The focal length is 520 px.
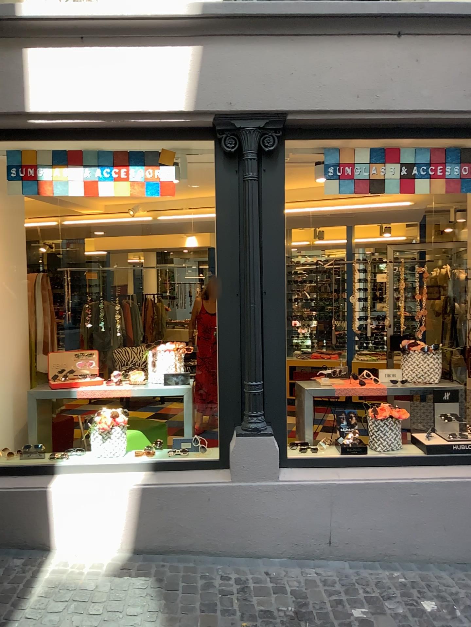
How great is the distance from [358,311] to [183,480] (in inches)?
71.5

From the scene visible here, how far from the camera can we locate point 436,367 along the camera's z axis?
13.2ft

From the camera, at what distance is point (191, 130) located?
3.27 meters

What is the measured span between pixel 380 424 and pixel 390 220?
2.15 meters

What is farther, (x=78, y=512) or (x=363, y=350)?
(x=363, y=350)

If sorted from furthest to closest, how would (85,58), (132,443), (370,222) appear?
1. (370,222)
2. (132,443)
3. (85,58)

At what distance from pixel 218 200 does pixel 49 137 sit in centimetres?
114

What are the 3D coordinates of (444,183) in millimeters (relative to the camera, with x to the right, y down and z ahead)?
(1352, -835, 3410)

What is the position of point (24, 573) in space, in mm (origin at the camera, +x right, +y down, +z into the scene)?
(-1219, 1506, 3008)

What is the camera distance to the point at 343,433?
3711mm

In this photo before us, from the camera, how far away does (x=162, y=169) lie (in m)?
3.37

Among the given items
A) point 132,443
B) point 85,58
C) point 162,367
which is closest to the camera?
point 85,58

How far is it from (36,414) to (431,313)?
331 centimetres

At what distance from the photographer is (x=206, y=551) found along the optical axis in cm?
333

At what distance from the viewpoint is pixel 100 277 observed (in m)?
4.01

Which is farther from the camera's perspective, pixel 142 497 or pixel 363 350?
pixel 363 350

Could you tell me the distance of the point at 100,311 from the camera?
4.03m

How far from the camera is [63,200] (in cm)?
338

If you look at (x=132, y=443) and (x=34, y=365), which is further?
(x=34, y=365)

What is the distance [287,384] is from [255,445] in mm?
625

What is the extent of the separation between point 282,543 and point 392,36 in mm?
3229

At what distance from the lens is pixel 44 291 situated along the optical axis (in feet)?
13.9

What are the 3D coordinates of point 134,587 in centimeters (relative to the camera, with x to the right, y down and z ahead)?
(-57, 155, 294)
